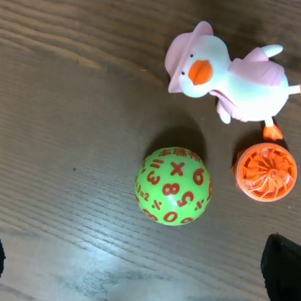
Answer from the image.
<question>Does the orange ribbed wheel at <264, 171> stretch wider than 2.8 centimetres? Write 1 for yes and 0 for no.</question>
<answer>1</answer>
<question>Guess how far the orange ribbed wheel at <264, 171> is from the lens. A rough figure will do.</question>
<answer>24 centimetres</answer>
